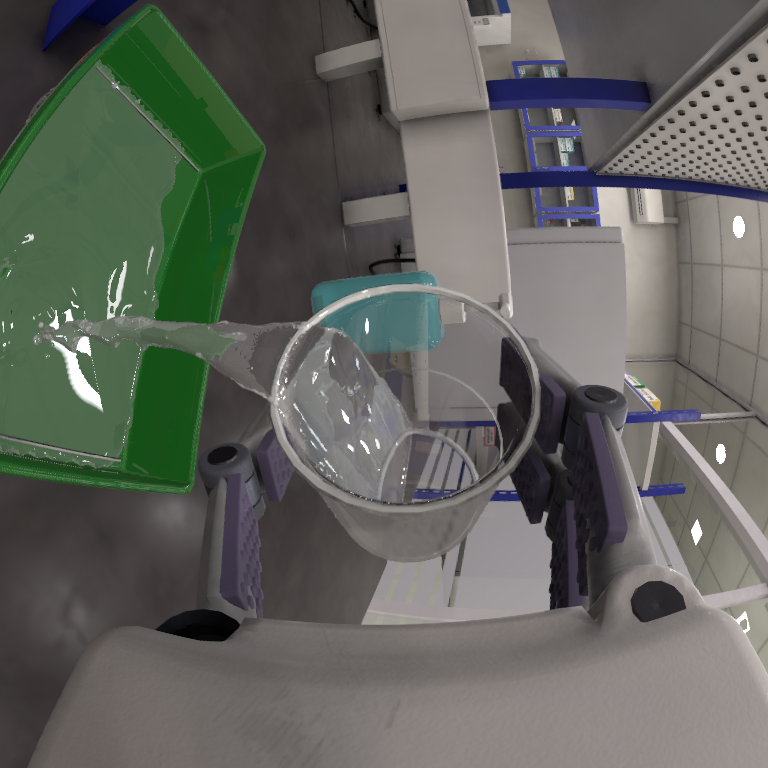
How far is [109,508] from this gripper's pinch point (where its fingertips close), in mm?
156

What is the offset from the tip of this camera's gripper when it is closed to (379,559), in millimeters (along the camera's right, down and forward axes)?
(-14, 259, 431)

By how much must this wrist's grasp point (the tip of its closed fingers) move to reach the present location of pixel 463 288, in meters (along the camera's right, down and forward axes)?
(0.085, -0.122, 0.309)

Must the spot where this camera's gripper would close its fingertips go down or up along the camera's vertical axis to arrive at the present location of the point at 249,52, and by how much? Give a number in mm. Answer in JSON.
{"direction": "up", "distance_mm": 305}

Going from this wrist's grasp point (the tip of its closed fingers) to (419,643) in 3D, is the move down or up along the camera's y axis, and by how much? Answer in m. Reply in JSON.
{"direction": "down", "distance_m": 0.018}

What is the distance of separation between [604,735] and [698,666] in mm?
13

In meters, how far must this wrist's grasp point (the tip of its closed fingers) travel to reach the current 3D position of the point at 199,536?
0.17

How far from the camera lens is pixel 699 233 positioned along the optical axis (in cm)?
260.2

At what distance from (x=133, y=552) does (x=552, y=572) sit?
0.652 ft

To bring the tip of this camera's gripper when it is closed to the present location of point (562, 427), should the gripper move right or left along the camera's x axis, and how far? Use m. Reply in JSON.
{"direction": "right", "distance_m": 0.041}

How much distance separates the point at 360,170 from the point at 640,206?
12.549ft

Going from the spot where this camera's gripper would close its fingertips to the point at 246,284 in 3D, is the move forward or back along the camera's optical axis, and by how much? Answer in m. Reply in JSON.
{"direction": "forward", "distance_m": 0.146}

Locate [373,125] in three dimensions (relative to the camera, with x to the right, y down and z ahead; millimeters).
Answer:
(-18, -451, 580)

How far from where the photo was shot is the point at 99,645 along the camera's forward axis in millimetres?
29

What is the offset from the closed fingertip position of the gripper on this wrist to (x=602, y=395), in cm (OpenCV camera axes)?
(4.6, -0.8, -4.5)

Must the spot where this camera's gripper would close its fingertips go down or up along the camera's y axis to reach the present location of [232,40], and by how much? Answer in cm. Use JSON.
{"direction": "up", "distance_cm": 29.8}

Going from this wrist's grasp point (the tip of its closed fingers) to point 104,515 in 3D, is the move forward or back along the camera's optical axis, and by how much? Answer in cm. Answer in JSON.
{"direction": "forward", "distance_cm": 2.2}

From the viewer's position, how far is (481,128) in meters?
0.37

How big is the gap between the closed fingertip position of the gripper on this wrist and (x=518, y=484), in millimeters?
43

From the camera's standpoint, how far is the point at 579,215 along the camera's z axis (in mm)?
3087
